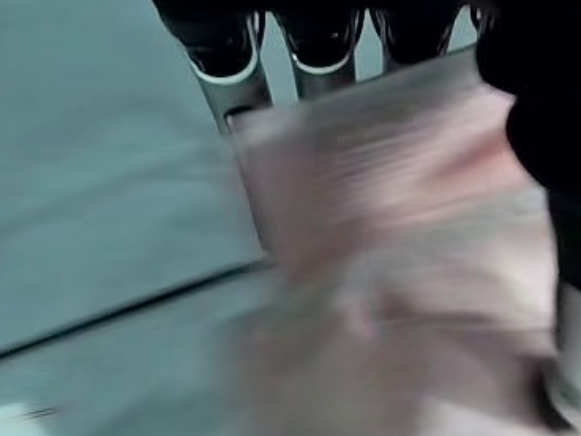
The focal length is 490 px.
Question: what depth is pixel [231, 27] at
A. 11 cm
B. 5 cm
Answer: A. 11 cm

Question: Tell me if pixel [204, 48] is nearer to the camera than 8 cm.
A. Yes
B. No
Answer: B. No

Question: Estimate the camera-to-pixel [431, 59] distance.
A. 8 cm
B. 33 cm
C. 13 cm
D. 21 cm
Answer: C. 13 cm

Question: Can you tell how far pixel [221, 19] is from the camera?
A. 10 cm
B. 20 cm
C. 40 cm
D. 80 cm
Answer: A. 10 cm

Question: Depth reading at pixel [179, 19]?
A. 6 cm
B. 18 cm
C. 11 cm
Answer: C. 11 cm

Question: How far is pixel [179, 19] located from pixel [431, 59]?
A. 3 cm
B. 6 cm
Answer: B. 6 cm

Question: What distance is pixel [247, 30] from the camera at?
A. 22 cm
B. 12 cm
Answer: B. 12 cm

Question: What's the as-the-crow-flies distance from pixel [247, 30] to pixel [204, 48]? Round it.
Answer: 1 cm

